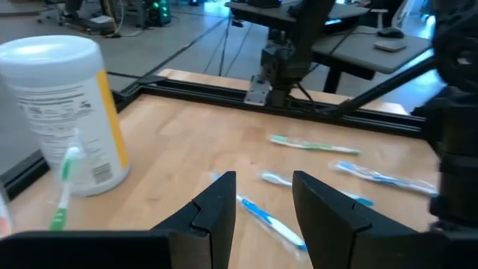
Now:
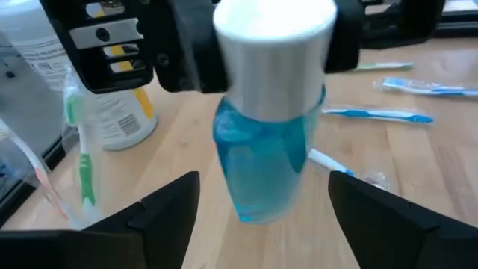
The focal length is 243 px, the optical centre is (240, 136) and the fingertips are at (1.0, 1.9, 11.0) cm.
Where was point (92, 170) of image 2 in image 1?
[65, 225]
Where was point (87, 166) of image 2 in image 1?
[61, 220]
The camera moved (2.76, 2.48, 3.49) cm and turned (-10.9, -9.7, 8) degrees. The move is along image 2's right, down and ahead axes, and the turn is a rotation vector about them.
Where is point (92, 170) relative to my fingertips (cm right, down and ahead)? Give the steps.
Match in image 1: (65, 225)
Lens distortion: small
Corrected for the turn = (65, 225) rotated by (10.9, 9.7, -8) degrees = (137, 187)
Shift in x = 137 − 92 = 45 px
Pixels from centre = 137 − 240 = -103 px
Depth = (focal length × move right − pixels from centre × move ahead) / shift = (243 × 2.76 − (-103) × 3.49) / 45 = (670.68 − (-359.47)) / 45 = 1030.15 / 45 = 22.9 cm
Right of the camera ≈ -14.2 cm
Down from the camera ≈ 3.2 cm
From the fingertips = (right, down, depth) − fingertips = (-14.2, 3.2, 22.9) − (1.0, 1.9, 11.0) = (-15.2, 1.3, 11.9) cm
Would the fingertips close on that exact spot? no
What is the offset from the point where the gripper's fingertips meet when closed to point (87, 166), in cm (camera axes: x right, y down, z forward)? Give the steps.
Match in image 1: (61, 220)
Lens distortion: small
Corrected for the turn = (61, 220) rotated by (10.9, 9.7, -8) degrees = (133, 183)
Shift in x = 133 − 87 = 46 px
Pixels from centre = 133 − 240 = -107 px
Depth = (focal length × move right − pixels from centre × move ahead) / shift = (243 × 2.76 − (-107) × 3.49) / 46 = (670.68 − (-373.43)) / 46 = 1044.11 / 46 = 22.7 cm
Right of the camera ≈ -14.5 cm
Down from the camera ≈ 2.8 cm
From the fingertips = (right, down, depth) − fingertips = (-14.5, 2.8, 22.7) − (1.0, 1.9, 11.0) = (-15.5, 0.9, 11.7) cm
Would the fingertips close on that exact spot? no
